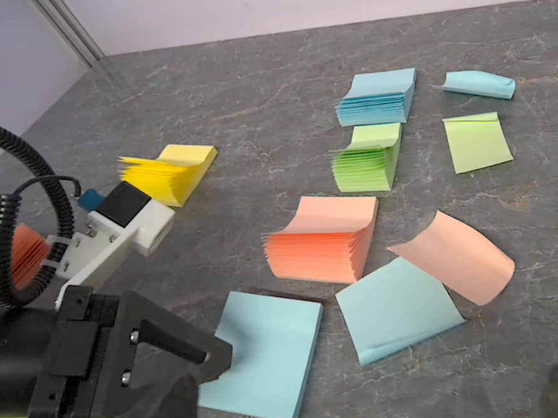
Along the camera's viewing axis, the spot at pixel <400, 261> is 333 millimetres out.
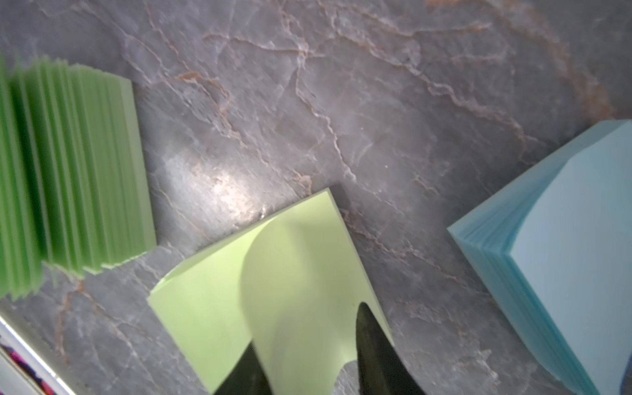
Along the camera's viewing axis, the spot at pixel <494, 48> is 95 millimetres out.
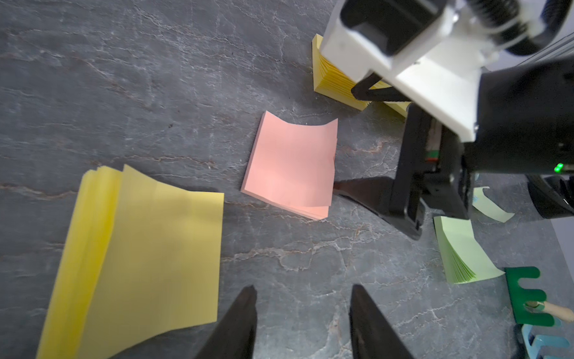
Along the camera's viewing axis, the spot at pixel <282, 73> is 238 millimetres out.
